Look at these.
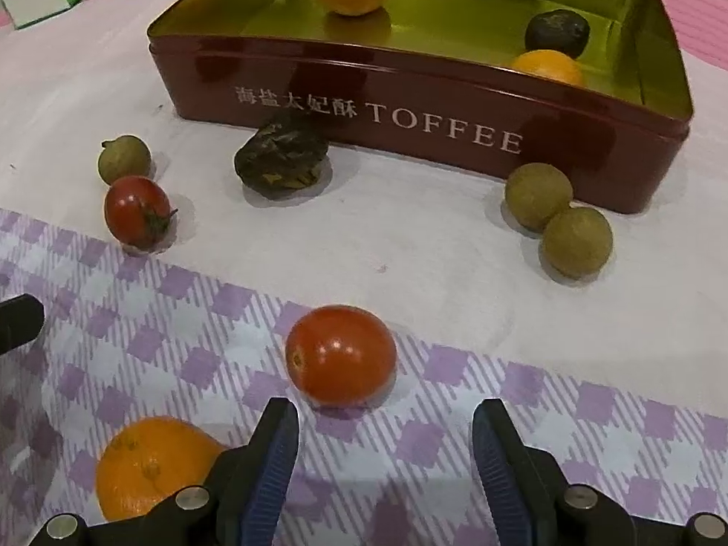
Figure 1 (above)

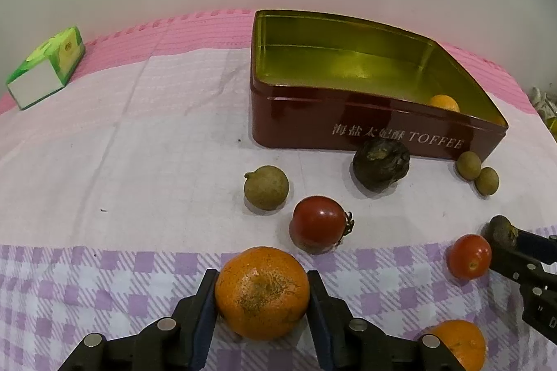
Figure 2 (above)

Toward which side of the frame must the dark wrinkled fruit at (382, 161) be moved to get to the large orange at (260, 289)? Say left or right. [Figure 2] left
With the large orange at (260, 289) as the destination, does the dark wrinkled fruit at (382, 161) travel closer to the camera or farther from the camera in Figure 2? closer
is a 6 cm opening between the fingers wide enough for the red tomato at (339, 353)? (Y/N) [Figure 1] Y
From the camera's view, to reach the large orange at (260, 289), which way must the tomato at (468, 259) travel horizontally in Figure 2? left
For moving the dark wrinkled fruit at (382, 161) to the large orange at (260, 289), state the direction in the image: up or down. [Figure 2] down
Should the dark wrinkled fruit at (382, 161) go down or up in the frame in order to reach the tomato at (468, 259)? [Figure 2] down
